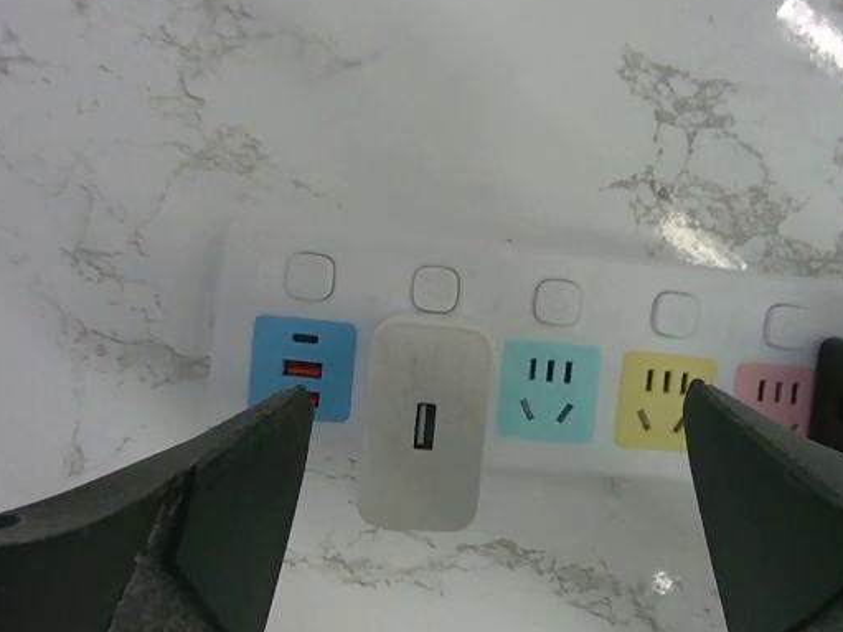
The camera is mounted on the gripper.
If the white power strip started tipping sideways toward the plug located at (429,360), which side of the white power strip, right or left as the camera sees it, would need a brace?
[A] left
[B] right
A
Does the white power strip fall inside the right half of the frame?
[A] yes
[B] no
A
